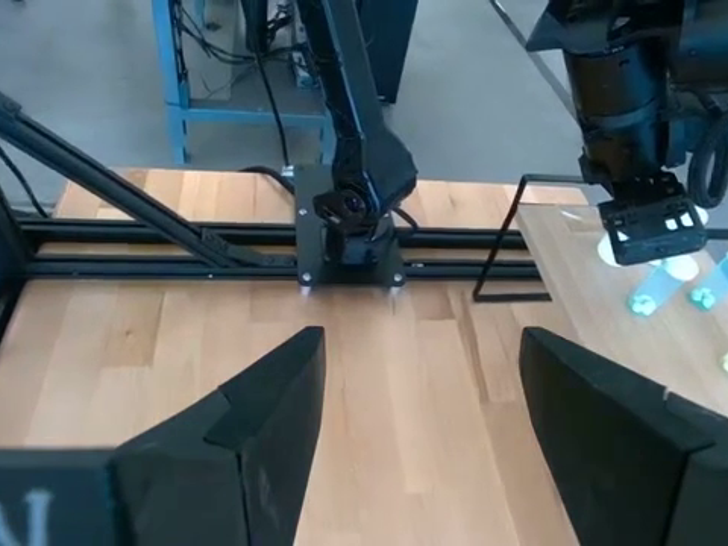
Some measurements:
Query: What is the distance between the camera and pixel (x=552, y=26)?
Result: 11.8 inches.
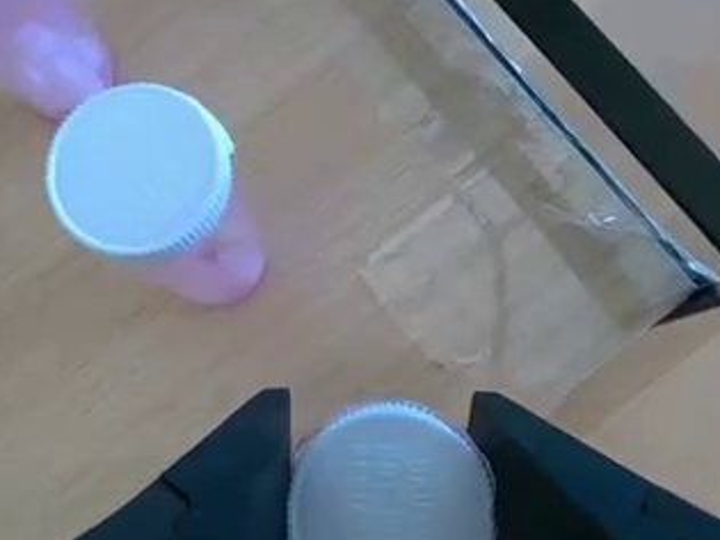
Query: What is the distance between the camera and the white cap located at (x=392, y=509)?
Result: 3.6 inches.
